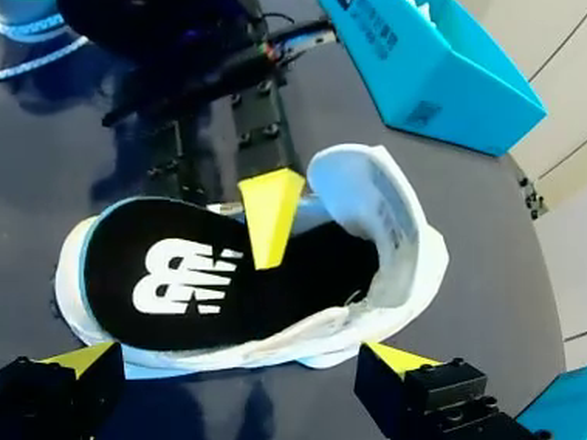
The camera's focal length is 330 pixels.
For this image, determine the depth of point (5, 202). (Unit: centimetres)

Roughly 19.0 cm.

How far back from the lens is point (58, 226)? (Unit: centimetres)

20.3 cm, roughly.

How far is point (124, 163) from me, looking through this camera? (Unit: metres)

About 0.249 m from the camera.

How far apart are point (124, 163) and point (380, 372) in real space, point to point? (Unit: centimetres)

roughly 25.0 cm

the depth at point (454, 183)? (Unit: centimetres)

41.6 cm, roughly.

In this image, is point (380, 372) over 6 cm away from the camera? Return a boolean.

true

